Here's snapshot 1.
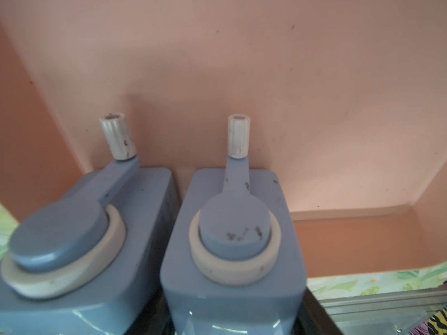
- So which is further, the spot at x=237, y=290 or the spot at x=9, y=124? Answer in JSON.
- {"result": "spot at x=9, y=124"}
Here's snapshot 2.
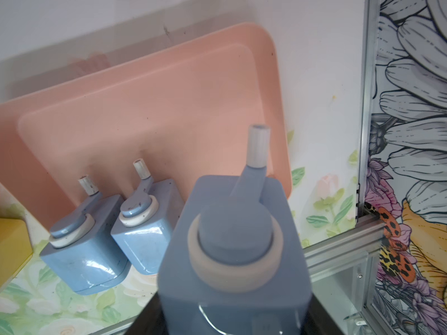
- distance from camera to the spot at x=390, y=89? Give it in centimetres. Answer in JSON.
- {"result_cm": 26.1}
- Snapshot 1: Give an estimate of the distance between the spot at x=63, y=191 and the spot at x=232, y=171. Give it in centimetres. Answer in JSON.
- {"result_cm": 9.7}
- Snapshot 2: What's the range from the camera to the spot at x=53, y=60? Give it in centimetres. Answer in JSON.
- {"result_cm": 18.4}
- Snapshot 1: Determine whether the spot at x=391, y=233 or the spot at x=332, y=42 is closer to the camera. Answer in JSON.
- {"result": "spot at x=332, y=42"}
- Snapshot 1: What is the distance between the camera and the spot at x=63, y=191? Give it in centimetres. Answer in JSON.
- {"result_cm": 11.1}
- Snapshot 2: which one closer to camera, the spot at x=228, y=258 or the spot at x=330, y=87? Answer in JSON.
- {"result": "spot at x=228, y=258"}
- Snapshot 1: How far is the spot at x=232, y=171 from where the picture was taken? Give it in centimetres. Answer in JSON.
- {"result_cm": 9.6}
